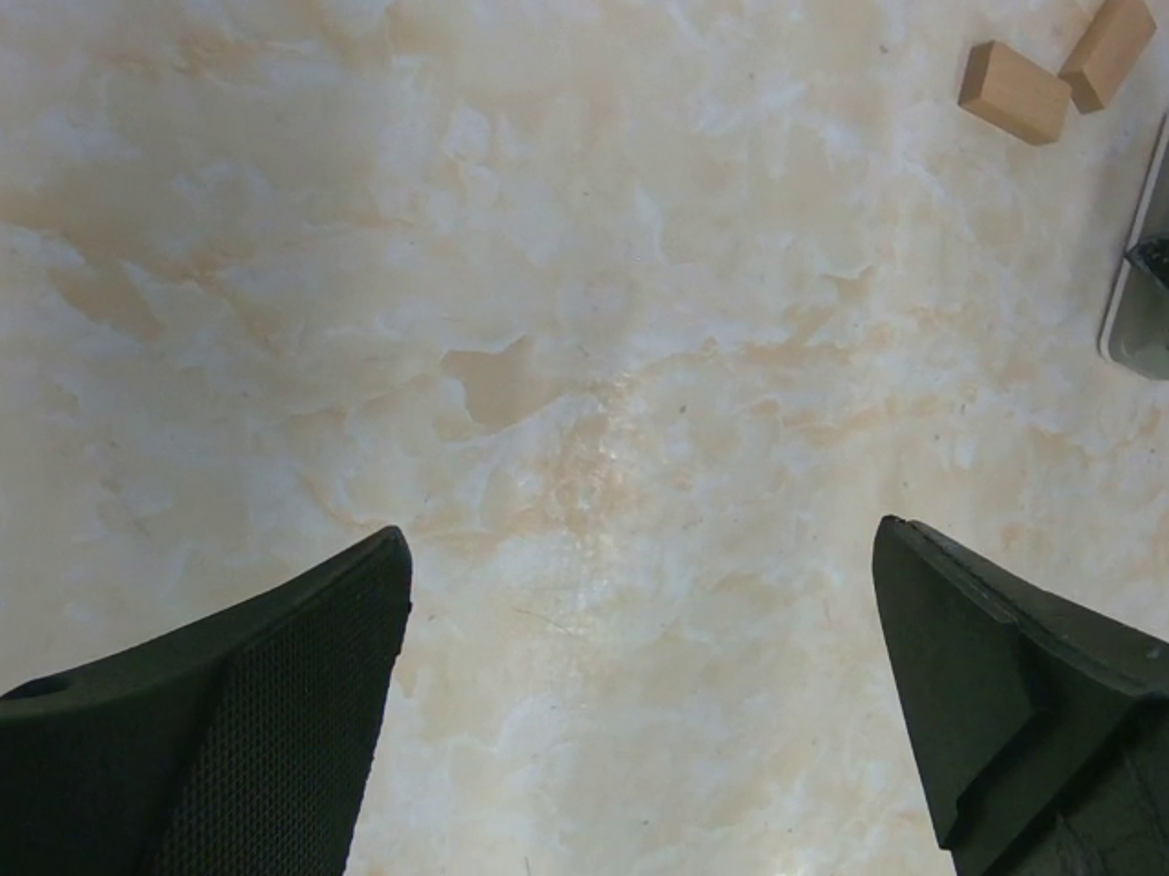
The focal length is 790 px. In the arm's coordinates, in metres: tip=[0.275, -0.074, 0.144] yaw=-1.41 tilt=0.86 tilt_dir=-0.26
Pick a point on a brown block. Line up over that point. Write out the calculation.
Brown block: pixel (1014, 96)
Spot straight below the gripper: (485, 460)
Error right in the image ≈ 0.219 m
Error up in the image ≈ 0.146 m
Image right, in the arm's axes = (cos(yaw), sin(yaw)) = (cos(-1.41), sin(-1.41)) = (0.160, -0.987)
Image up, in the arm's axes = (-sin(yaw), cos(yaw)) = (0.987, 0.160)
Move = error right × image right + error up × image up = 0.219 × (0.160, -0.987) + 0.146 × (0.987, 0.160) = (0.179, -0.193) m
Target = tip + move = (0.275, -0.074) + (0.179, -0.193) = (0.454, -0.267) m
Distance to move = √(0.179² + (-0.193)²) = 0.263 m
Lined up before the move (within 0.02 m)? 0.263 ≥ 0.02, so no
